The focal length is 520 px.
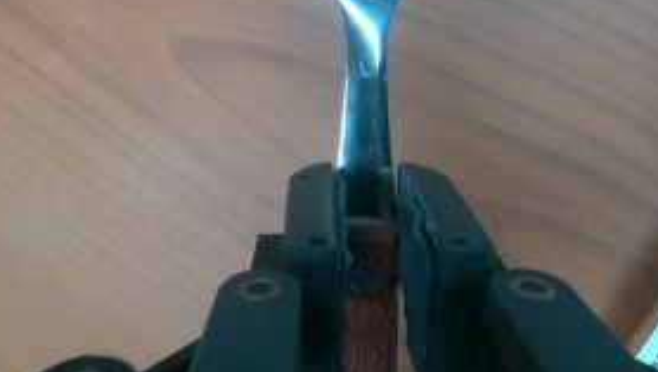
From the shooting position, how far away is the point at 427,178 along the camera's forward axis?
0.316 feet

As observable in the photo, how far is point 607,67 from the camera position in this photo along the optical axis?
0.435 feet

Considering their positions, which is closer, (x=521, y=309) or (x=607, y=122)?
(x=521, y=309)

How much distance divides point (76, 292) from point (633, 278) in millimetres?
172

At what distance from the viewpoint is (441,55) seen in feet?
0.467

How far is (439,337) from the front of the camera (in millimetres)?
77

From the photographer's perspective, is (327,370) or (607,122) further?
(607,122)

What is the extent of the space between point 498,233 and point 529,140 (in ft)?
0.086

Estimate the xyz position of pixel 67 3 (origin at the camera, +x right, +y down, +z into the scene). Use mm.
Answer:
(-88, -61, 169)

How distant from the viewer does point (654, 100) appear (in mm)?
131

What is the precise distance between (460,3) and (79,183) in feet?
0.441

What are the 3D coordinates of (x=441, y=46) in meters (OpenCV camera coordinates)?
(0.031, -0.039, 0.142)

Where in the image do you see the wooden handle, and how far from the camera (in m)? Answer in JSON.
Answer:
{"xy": [368, 306], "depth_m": 0.091}

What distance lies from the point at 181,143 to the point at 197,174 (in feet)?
0.037

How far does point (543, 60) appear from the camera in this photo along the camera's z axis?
5.36 inches

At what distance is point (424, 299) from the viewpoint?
0.260 feet

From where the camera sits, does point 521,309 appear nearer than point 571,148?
Yes

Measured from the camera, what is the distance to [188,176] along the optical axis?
16.3 centimetres
